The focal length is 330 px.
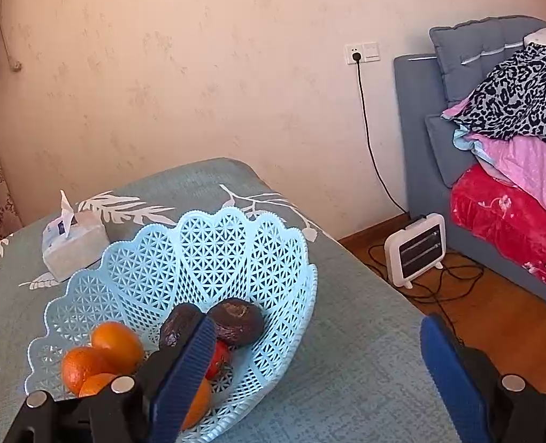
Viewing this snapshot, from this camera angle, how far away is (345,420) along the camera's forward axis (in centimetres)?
14.2

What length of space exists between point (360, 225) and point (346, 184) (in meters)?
0.234

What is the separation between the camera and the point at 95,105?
1013 millimetres

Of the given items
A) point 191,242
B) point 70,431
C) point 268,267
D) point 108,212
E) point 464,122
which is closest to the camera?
point 70,431

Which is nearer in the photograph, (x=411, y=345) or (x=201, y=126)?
(x=411, y=345)

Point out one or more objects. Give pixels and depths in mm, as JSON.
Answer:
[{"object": "pale blue lattice basket", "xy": [212, 225], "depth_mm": 276}, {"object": "small white heater", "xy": [418, 251], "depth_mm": 1228}]

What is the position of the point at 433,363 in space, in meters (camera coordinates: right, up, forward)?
(0.050, -0.045, 0.088)

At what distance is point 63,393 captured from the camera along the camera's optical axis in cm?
16.3

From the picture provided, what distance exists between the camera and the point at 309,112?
1.286 meters

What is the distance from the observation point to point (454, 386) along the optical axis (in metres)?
0.072

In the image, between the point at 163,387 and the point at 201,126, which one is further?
the point at 201,126

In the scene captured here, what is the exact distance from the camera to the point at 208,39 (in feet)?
3.490

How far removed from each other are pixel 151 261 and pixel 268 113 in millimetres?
1060

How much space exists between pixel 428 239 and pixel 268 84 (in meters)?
0.888

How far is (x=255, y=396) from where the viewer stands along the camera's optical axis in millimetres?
120

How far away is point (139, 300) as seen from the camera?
0.266m

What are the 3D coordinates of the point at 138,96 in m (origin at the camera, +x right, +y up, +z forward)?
(-0.494, 0.445, 1.058)

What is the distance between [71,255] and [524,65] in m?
1.618
